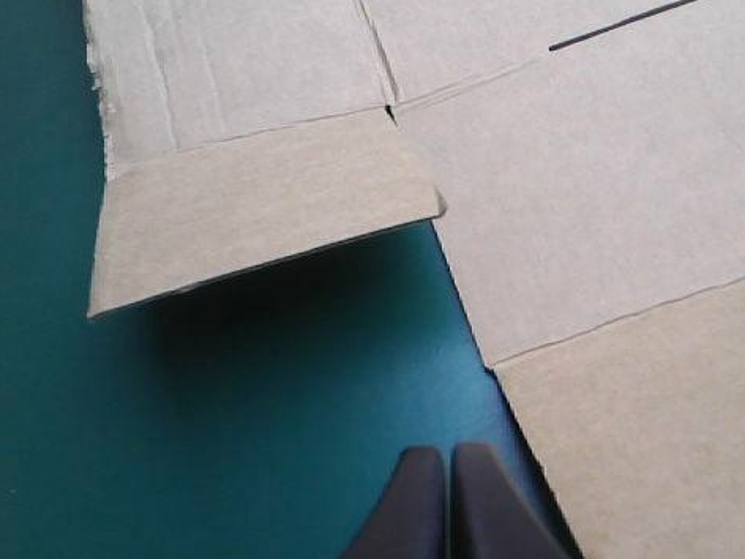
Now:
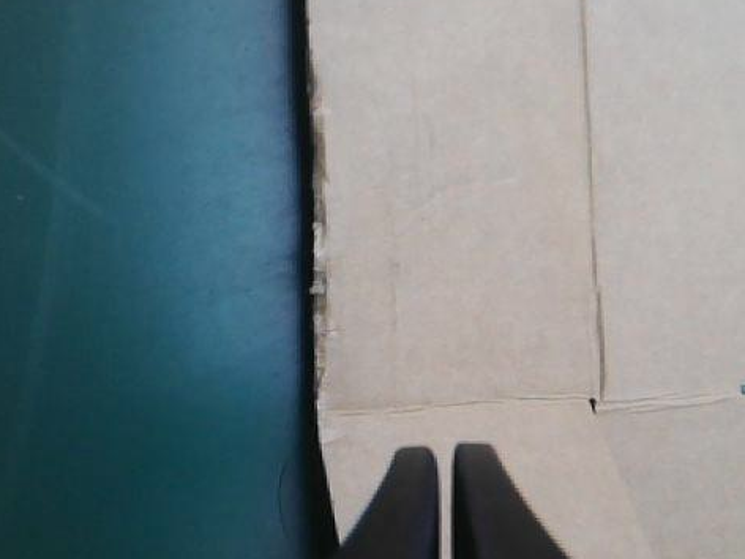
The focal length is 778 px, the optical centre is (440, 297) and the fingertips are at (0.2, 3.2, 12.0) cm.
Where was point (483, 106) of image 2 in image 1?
out of view
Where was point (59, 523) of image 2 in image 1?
out of view
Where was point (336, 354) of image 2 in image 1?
[117, 123]
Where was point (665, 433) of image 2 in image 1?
[474, 108]
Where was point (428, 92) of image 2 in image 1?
out of view
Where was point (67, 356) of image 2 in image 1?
out of view
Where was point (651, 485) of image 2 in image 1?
[471, 154]
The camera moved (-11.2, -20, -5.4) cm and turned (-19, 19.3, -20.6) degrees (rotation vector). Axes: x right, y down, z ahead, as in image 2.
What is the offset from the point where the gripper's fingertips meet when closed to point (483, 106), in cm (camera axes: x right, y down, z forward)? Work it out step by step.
In image 1: out of view, so can't triangulate
Estimated depth: about 25.9 cm
Right of the camera = (x - centre x) * depth / focal length = (483 - 440) * 25.9 / 778 = 1.4 cm
Down from the camera = (y - centre y) * depth / focal length = (106 - 297) * 25.9 / 778 = -6.4 cm
Offset = (right, down, depth) - fingertips = (1.4, -6.4, 25.9) - (0.2, 3.2, 12.0) = (1.2, -9.6, 13.9) cm
Between the fingers? no
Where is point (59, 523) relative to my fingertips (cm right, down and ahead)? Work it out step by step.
In image 1: out of view, so can't triangulate
Estimated depth: about 21.2 cm
Right of the camera: about -10.2 cm
Down from the camera: about 6.1 cm
Offset = (right, down, depth) - fingertips = (-10.2, 6.1, 21.2) - (0.2, 3.2, 12.0) = (-10.4, 2.9, 9.2) cm
Between the fingers? no
